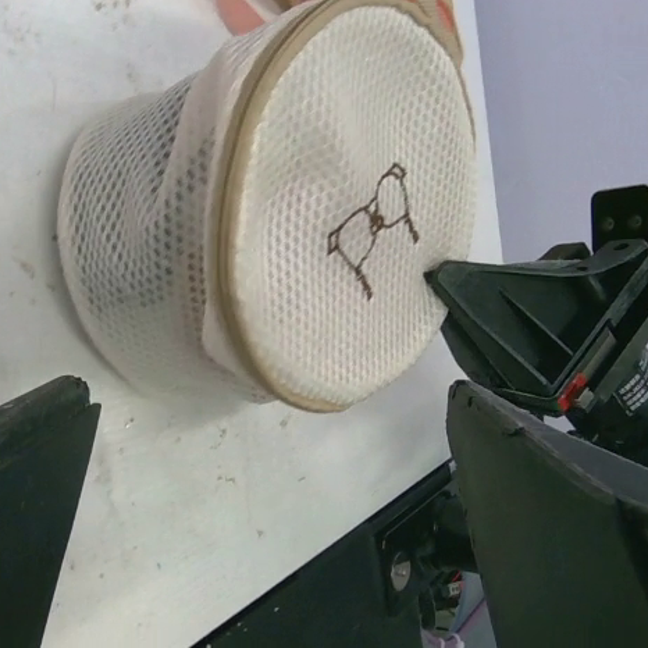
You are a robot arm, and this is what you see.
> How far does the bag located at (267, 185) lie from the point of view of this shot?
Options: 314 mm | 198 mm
198 mm
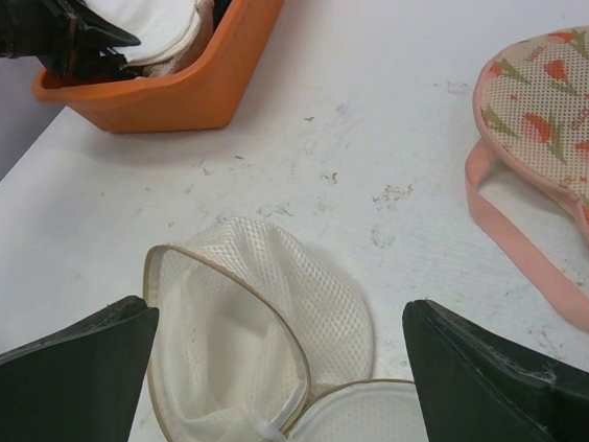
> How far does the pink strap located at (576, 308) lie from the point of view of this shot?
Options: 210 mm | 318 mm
318 mm
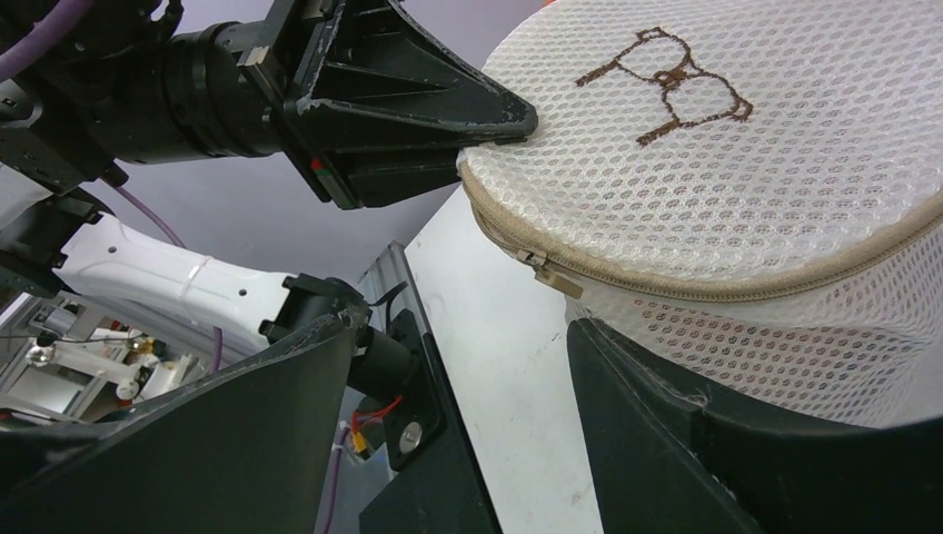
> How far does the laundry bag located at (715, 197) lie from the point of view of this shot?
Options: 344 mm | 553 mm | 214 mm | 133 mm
133 mm
